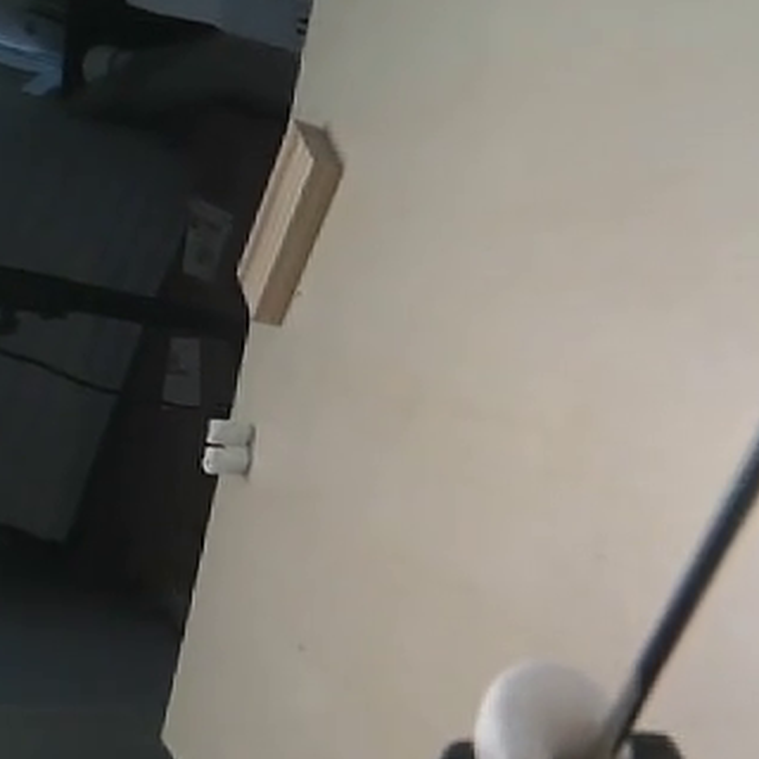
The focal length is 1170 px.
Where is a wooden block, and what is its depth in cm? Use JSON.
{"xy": [307, 169], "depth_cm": 67.6}
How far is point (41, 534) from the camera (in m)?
1.695
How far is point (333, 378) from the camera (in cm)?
64.7
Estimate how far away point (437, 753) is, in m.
0.489
